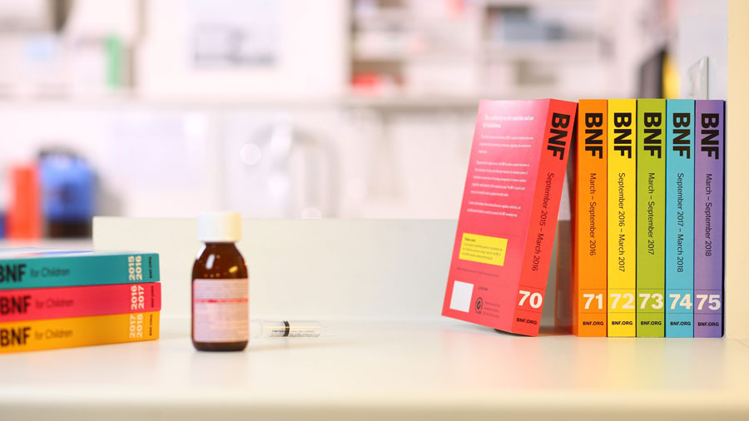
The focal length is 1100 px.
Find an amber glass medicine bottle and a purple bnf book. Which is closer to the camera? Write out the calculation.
Amber glass medicine bottle: at (219, 285), depth ≈ 87.4 cm
Purple bnf book: at (709, 218), depth ≈ 99.6 cm
Comparison: 87.4 < 99.6
Closer: amber glass medicine bottle
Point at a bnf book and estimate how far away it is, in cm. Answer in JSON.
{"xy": [652, 217], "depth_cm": 99.9}
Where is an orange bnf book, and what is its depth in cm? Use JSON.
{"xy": [591, 220], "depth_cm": 100.0}
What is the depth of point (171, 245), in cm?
110.7
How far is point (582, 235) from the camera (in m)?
1.00
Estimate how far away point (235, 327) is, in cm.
88.8
